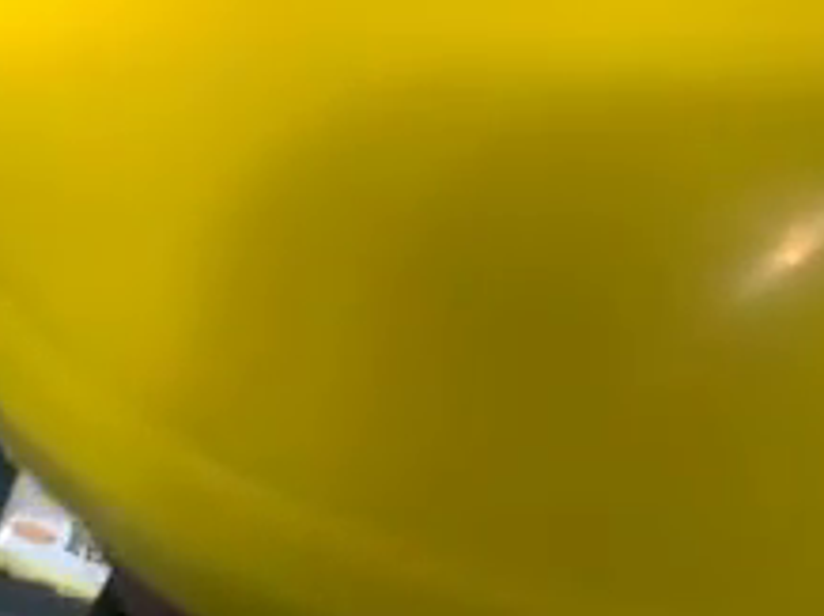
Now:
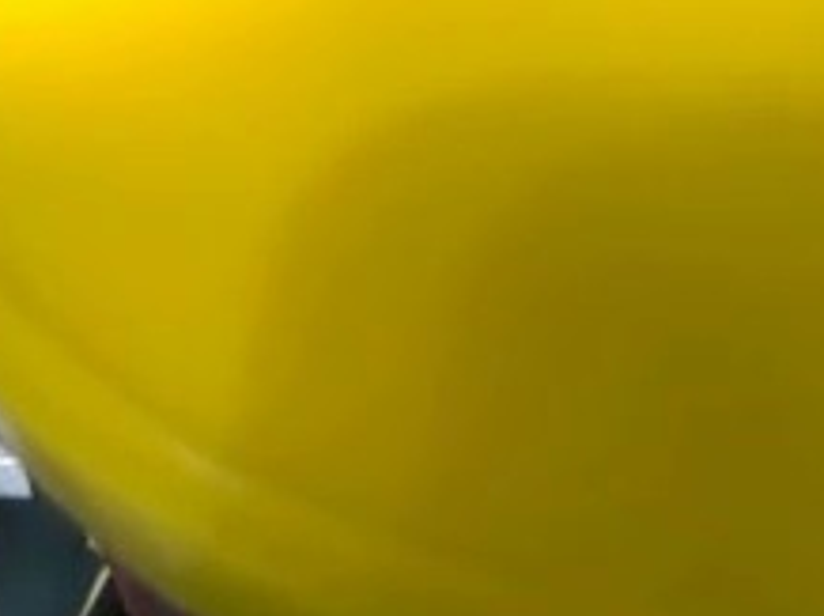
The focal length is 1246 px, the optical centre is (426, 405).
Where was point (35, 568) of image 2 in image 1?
out of view
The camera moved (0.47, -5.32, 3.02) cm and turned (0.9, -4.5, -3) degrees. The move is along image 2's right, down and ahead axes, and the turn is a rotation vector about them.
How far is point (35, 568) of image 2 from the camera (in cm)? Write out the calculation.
Same point in image 1: out of view, so can't triangulate
Depth ≈ 65.0 cm
